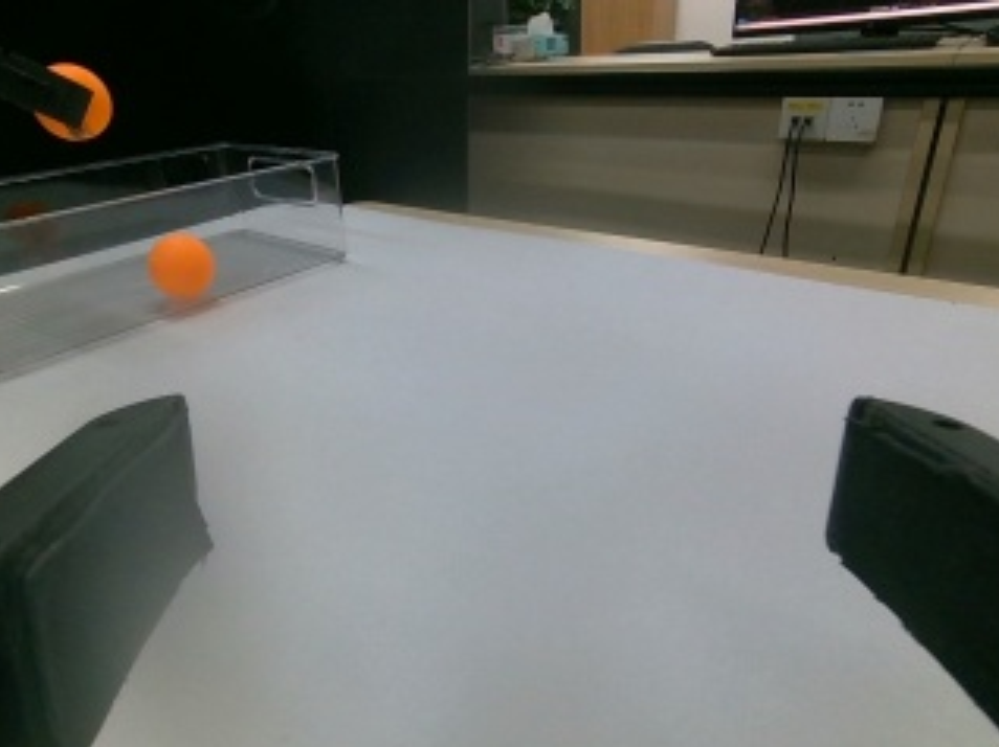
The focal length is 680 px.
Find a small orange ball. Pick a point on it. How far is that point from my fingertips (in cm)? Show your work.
Where the fingertips would meet: at (501, 428), depth ≈ 11.2 cm
Small orange ball: at (183, 262), depth ≈ 40.2 cm
Ahead = object depth − fingertip depth = 40.2 − 11.2 = 29.0 cm
Right of the fingertips ≈ -16.4 cm
Down from the fingertips ≈ -7.7 cm
Straight-line distance = √(ahead² + right² + down²) = √(29.0² + (-16.4)² + (-7.7)²) = 34.2 cm
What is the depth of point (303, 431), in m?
0.288
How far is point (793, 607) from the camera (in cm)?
18.6
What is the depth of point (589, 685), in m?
0.169
